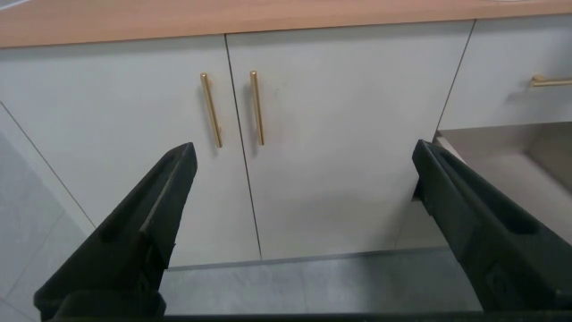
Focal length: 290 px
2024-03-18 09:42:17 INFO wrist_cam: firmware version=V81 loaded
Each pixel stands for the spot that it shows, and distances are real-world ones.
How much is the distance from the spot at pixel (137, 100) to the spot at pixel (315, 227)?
around 0.505 m
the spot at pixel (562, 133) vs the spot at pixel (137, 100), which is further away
the spot at pixel (562, 133)
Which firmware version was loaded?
The firmware version loaded was V81.
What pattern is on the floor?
Grey tiles with thin seams
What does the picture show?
A gripper's dark fingers are in front of white cabinets with gold-coloured handles, a wood-toned countertop and an open drawer at the right.
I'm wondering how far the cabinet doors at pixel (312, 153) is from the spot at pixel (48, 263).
around 0.546 m
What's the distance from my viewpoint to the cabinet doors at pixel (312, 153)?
around 0.592 m
